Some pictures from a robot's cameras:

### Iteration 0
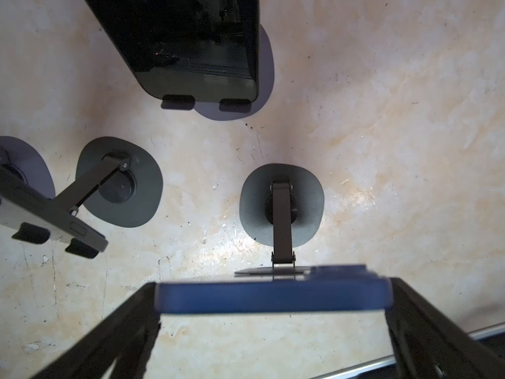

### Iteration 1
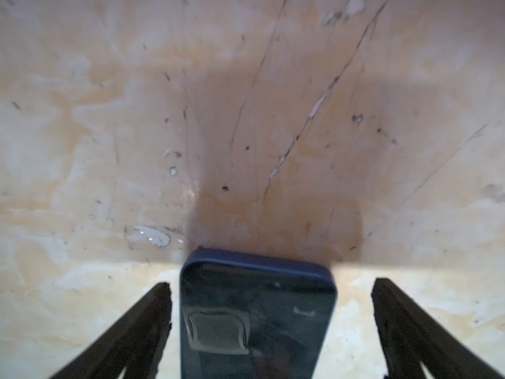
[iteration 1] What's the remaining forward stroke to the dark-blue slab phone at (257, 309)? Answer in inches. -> 0.3 in
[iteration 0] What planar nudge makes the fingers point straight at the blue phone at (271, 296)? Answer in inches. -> 0.0 in to the right, then 1.2 in up
